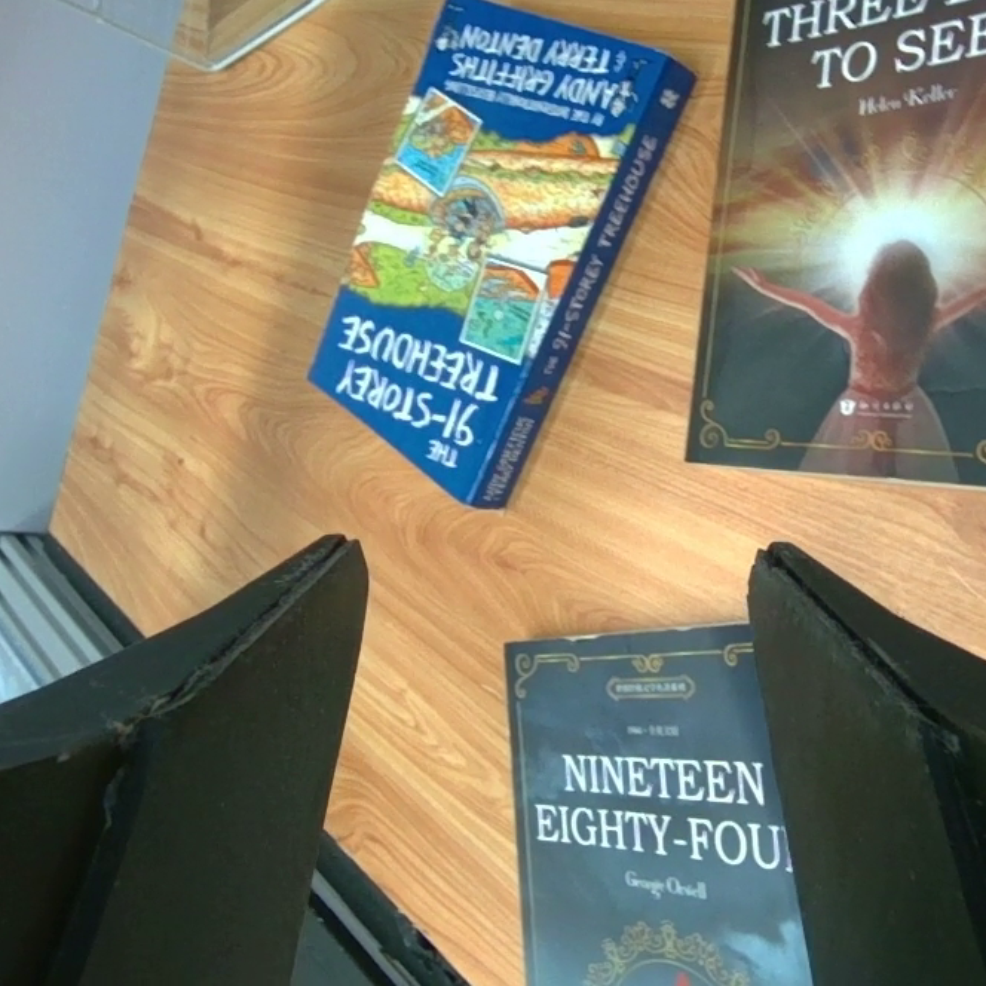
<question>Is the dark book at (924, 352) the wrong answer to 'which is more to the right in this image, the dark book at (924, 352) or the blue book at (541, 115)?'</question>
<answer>no</answer>
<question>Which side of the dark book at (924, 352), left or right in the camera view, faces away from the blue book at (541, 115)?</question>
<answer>right</answer>
